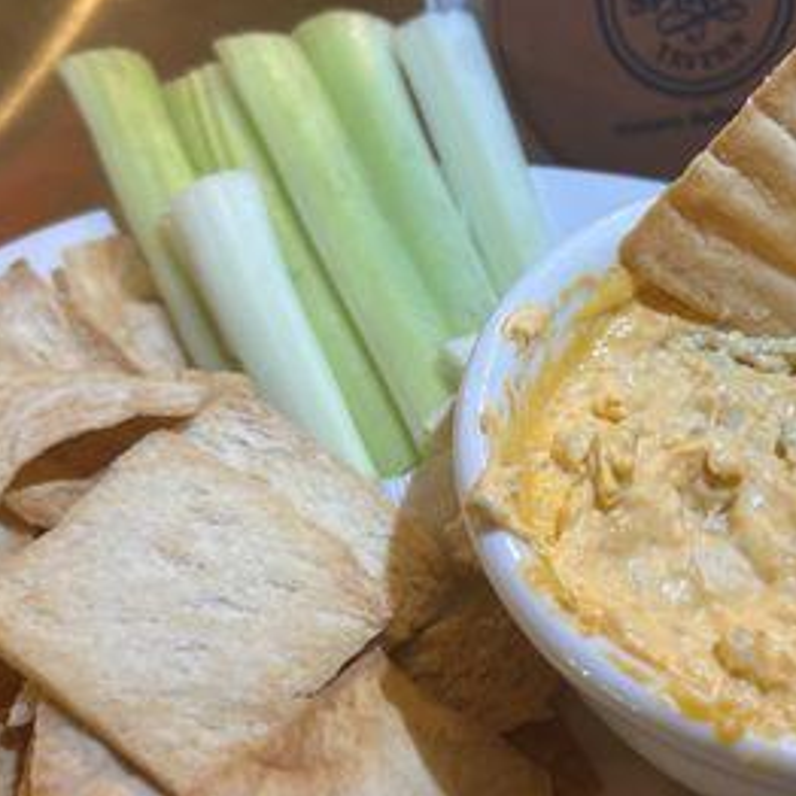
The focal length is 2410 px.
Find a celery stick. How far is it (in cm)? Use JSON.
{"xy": [341, 220], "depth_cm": 50.6}
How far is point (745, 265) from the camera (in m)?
0.432
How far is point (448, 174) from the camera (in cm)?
52.0
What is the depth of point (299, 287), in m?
0.506
